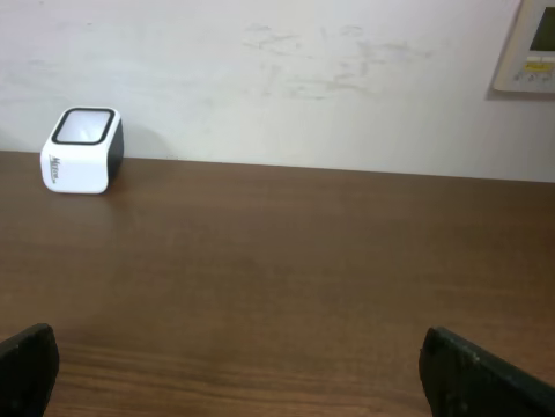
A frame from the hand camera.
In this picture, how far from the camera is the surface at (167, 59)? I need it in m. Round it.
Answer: 0.54 meters
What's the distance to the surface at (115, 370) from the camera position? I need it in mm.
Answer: 270 millimeters
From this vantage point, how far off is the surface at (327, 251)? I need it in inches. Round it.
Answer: 17 inches
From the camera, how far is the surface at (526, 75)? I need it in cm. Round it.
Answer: 57 centimeters
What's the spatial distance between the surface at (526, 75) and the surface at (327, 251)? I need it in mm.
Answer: 407 millimeters
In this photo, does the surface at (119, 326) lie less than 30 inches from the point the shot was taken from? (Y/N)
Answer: Y
